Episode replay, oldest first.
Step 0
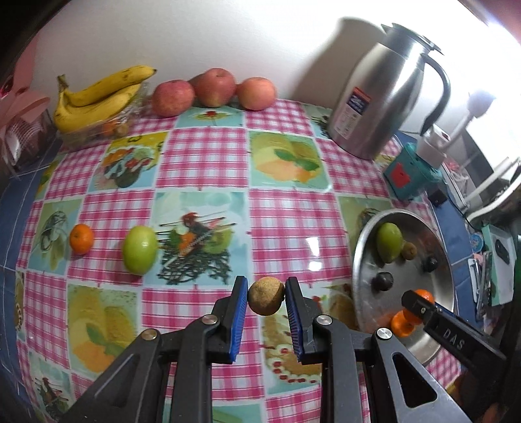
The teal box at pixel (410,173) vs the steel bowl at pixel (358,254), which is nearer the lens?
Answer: The steel bowl.
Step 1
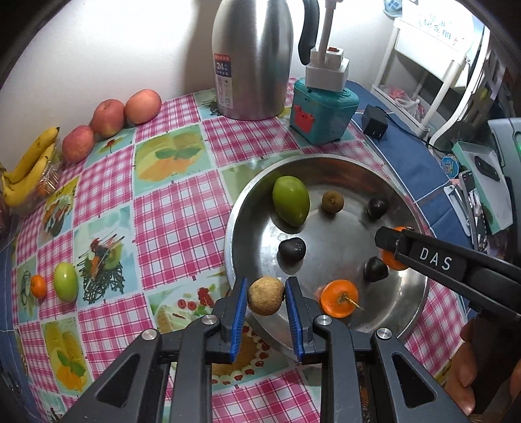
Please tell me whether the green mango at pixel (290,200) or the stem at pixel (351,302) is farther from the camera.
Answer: The green mango.
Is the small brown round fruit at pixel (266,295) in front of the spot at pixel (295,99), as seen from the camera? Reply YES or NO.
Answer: YES.
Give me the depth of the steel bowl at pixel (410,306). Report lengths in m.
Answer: Approximately 0.163 meters.
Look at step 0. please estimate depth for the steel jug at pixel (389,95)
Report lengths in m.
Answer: Approximately 0.210 meters.
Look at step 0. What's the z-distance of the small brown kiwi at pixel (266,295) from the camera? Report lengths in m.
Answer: Approximately 0.110 meters.
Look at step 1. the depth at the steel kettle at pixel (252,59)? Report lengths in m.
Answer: Approximately 0.202 meters.
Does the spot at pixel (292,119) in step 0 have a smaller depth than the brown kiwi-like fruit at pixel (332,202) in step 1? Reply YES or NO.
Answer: NO.
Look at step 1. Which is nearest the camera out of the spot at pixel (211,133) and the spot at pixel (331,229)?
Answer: The spot at pixel (331,229).
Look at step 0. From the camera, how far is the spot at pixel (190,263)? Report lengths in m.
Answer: Approximately 0.200 meters.
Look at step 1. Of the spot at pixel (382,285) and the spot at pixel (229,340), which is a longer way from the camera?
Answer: The spot at pixel (382,285).
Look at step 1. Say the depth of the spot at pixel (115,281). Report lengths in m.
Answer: Approximately 0.180 meters.
